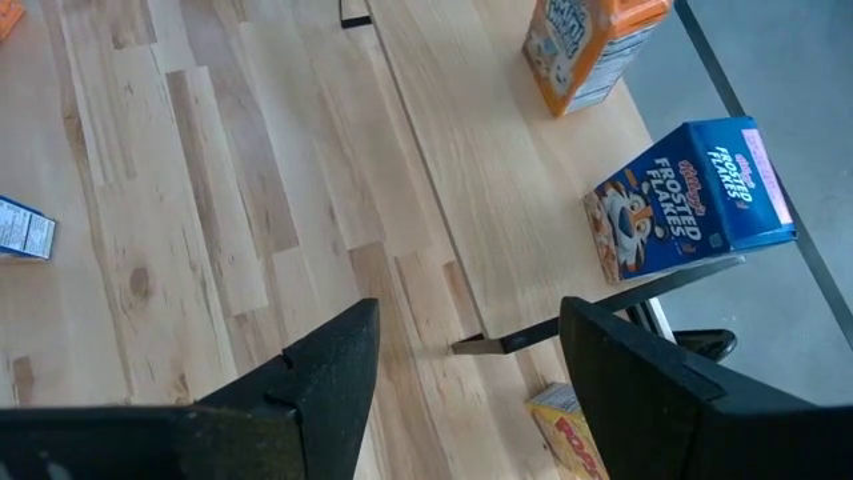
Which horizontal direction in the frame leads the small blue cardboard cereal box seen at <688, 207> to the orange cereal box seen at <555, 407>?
left

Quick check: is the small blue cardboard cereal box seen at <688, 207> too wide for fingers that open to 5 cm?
yes

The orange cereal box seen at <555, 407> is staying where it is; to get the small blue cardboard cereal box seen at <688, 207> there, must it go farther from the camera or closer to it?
farther

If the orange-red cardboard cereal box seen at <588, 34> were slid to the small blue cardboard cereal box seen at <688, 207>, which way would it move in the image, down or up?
down

